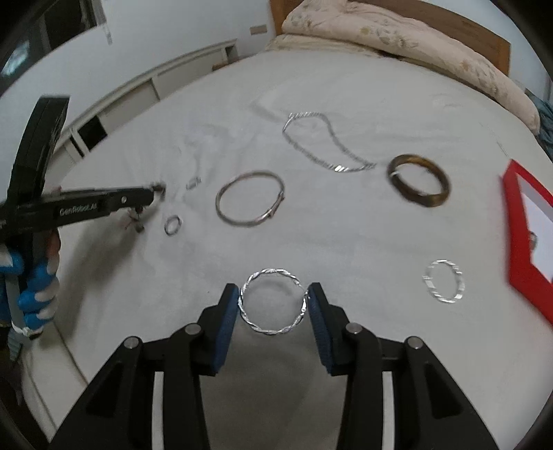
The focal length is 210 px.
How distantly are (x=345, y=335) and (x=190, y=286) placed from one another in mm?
123

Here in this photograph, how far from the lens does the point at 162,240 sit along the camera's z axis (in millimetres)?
185

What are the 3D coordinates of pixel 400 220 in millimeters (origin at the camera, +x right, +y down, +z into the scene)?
(108, -11, 159)

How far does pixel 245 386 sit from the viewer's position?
0.107m

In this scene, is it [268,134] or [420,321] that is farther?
[268,134]

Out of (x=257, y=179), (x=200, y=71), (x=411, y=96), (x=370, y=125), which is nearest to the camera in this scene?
(x=257, y=179)

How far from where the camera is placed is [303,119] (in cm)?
28.0

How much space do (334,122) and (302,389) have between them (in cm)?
30.7

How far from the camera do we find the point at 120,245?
191 mm

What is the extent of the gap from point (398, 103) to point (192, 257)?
43.4 cm

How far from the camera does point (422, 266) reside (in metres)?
0.132

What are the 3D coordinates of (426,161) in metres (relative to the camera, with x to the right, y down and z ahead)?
(0.176, -0.083, 0.189)

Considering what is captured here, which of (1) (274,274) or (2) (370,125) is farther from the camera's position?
(2) (370,125)

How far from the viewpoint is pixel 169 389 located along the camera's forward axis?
1.76 inches

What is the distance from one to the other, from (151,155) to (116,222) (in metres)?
0.146

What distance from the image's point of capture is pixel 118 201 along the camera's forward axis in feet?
0.467

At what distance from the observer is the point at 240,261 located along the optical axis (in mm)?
160
